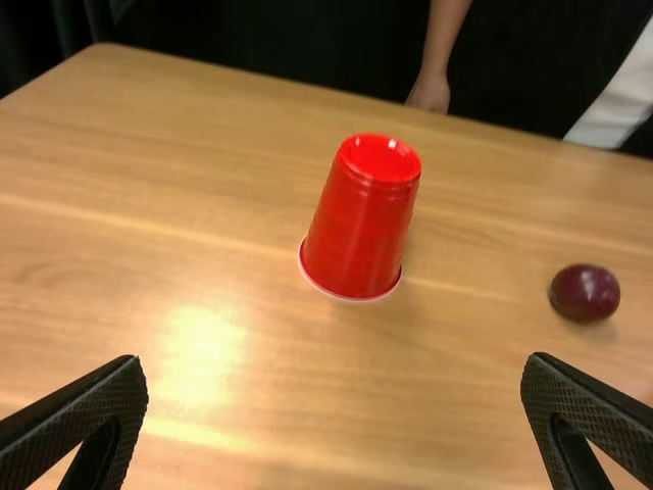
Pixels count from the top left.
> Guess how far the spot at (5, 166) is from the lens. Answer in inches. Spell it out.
fifteen inches
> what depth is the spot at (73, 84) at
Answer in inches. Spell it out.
twenty inches
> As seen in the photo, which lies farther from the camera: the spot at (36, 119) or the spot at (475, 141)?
the spot at (475, 141)
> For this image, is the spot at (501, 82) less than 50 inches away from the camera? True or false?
true
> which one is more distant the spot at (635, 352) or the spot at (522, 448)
the spot at (635, 352)
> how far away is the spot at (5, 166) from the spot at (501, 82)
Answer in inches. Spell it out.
twenty-six inches
